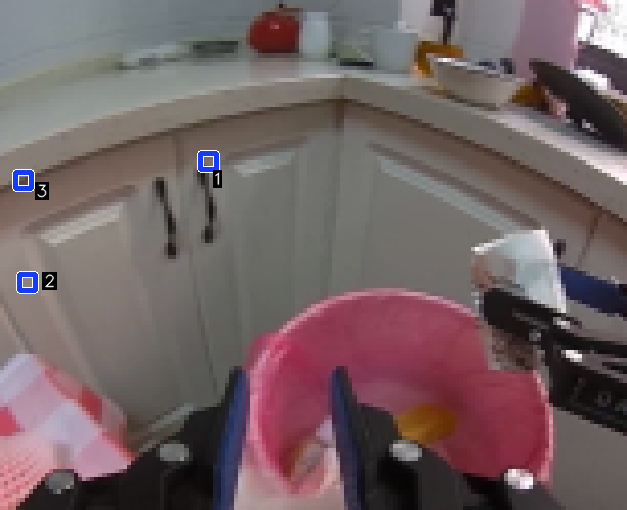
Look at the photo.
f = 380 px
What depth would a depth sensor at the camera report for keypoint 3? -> 13.4 inches
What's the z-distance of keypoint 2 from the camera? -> 15.7 inches
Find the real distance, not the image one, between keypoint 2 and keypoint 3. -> 5.7 inches
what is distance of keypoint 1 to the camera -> 20.5 inches
